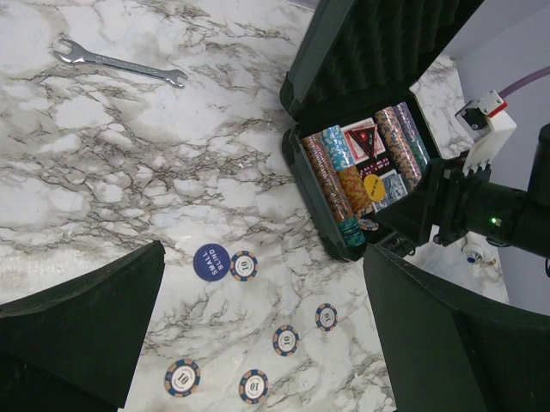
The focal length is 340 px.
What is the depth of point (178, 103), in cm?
44.7
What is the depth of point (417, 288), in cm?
9.5
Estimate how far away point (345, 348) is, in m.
0.508
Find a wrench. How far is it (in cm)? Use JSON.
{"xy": [79, 56], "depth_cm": 39.4}
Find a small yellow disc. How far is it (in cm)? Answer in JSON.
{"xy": [375, 188], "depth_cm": 56.4}
